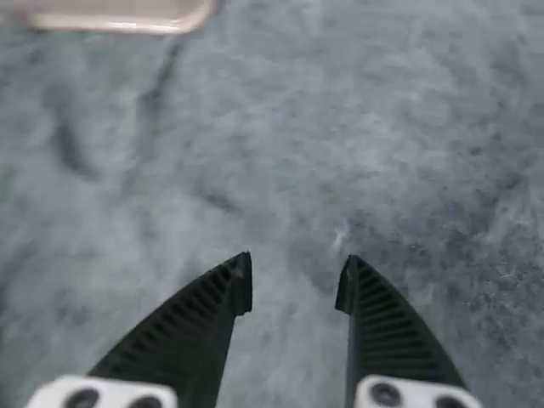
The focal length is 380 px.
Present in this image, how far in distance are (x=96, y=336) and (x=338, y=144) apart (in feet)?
0.44

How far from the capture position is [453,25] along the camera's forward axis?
170 millimetres

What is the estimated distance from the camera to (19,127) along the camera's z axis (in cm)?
18.7

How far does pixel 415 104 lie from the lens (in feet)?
0.55

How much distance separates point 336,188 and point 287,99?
0.05m

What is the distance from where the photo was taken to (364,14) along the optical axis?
174mm

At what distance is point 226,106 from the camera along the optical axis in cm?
17.7

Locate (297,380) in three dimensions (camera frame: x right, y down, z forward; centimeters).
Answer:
(1.2, 7.4, 15.8)

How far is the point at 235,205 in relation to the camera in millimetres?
171

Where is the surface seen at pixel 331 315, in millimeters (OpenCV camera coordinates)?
(27, 48, 160)

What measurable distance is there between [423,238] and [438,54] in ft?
0.26

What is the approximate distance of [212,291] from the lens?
0.11 metres

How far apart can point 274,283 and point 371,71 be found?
0.334ft

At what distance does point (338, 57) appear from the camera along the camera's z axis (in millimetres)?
174

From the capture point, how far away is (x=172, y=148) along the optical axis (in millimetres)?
177

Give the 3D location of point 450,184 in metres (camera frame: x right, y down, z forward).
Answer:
(0.076, -0.007, 0.162)

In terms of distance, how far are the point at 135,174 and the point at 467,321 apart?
154 millimetres

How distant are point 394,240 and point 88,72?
16.1 cm
